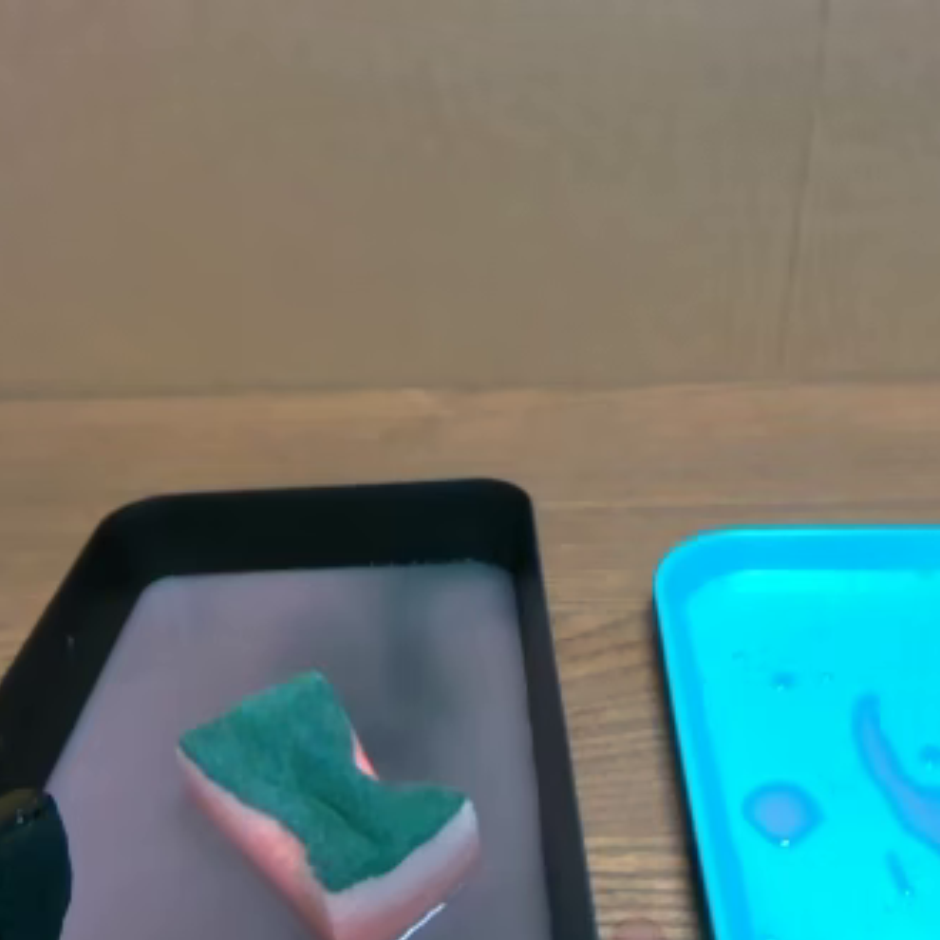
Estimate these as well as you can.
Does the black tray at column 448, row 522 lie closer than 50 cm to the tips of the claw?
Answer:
Yes.
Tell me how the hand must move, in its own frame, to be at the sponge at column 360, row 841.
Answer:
Left 4.4 cm, down 12.5 cm, forward 12.2 cm.
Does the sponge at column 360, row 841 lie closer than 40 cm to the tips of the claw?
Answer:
Yes.
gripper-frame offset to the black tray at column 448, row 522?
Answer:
Left 3.2 cm, down 11.6 cm, forward 30.5 cm.
